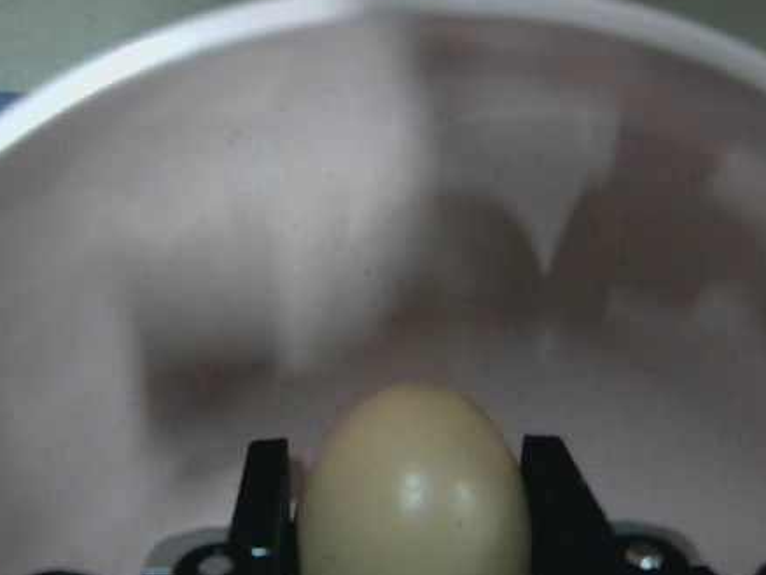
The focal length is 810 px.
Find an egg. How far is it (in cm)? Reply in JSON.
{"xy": [411, 509], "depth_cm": 13.3}
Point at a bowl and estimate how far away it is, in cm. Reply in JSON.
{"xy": [567, 205], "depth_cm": 15.2}
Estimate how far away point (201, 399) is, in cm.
15.7
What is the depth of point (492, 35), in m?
0.143
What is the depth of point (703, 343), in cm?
16.1
